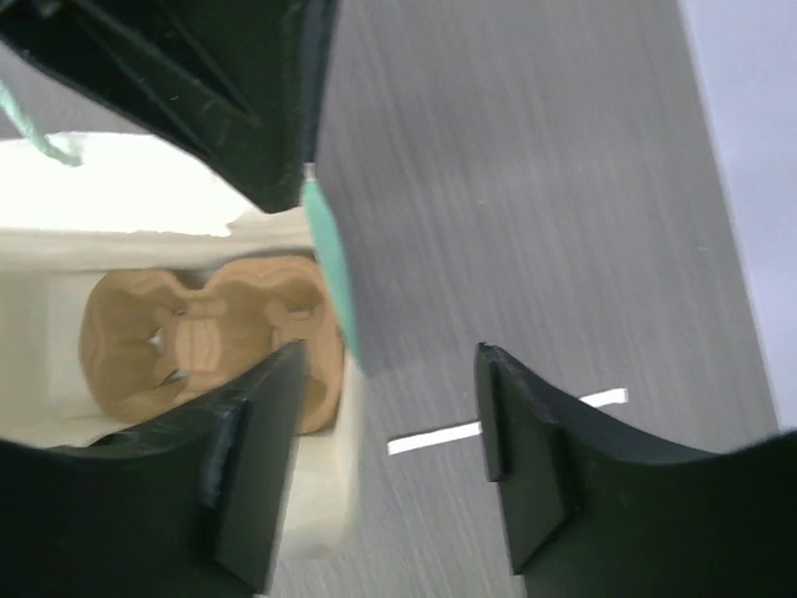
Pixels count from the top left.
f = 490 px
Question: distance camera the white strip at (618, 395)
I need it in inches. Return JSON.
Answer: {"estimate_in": 19}

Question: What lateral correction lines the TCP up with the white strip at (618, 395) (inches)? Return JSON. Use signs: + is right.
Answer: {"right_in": 8}

